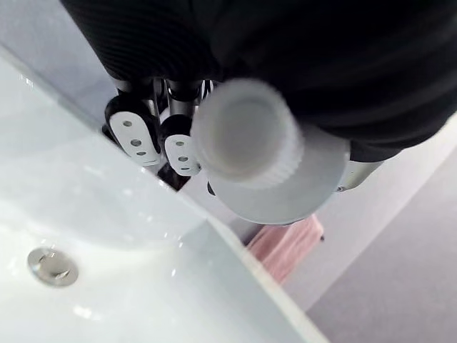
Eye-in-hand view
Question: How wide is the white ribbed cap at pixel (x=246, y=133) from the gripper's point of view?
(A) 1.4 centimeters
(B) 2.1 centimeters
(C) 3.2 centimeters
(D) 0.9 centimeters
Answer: (C)

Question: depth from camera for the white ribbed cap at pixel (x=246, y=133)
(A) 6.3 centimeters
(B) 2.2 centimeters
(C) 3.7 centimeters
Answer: (A)

